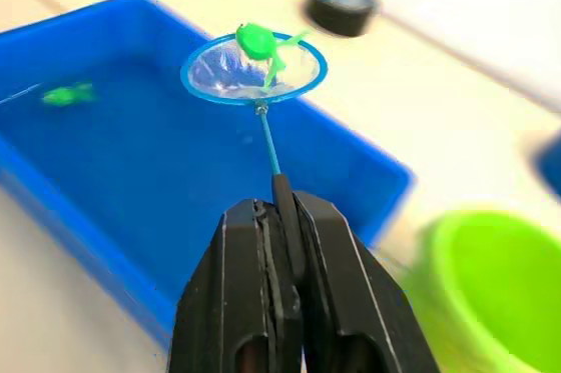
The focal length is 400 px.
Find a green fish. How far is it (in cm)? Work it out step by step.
Position in the image: (66, 95)
Opposite edges: (42, 100), (91, 91)
Span in the image = sqrt((91 - 42)^2 + (100 - 91)^2) = 50 px
True span ≈ 3.8 cm
Depth = focal length * true span / span in the image = 400 * 3.8 / 50 = 30.4 cm
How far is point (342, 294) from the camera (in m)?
0.06
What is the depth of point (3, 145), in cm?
22.0
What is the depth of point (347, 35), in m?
0.53
